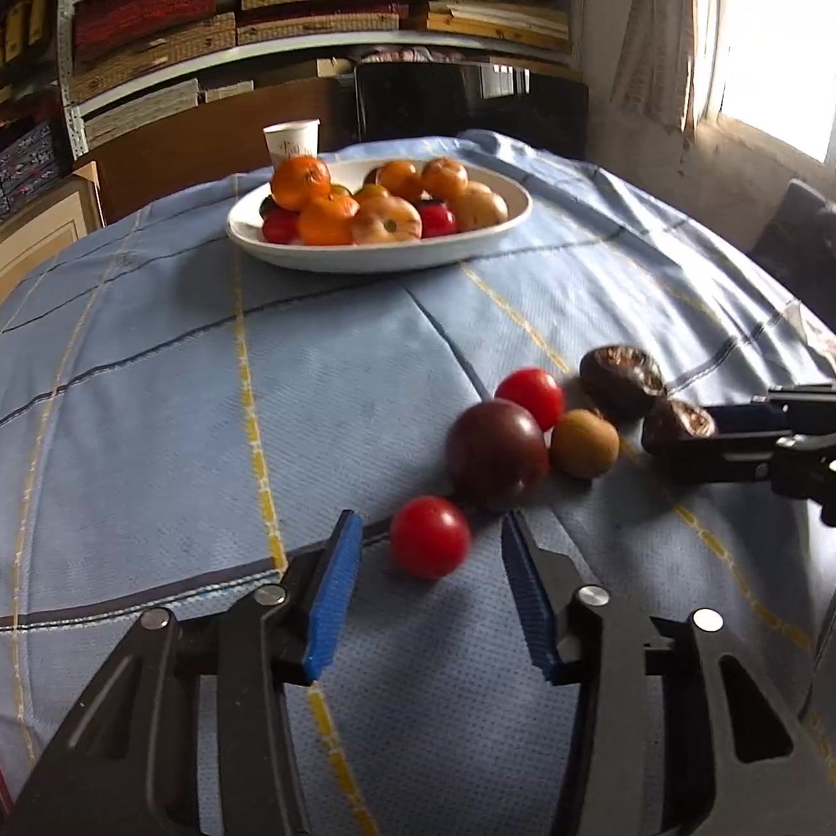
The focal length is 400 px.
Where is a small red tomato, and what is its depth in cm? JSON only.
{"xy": [429, 537], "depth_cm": 11.7}
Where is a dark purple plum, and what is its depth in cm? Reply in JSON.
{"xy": [495, 453], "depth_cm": 12.7}
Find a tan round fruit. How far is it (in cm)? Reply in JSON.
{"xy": [584, 443], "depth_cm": 14.5}
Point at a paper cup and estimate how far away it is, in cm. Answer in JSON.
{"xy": [291, 139], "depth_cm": 36.6}
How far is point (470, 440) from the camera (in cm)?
13.0
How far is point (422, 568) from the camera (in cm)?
11.7
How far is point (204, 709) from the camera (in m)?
0.09
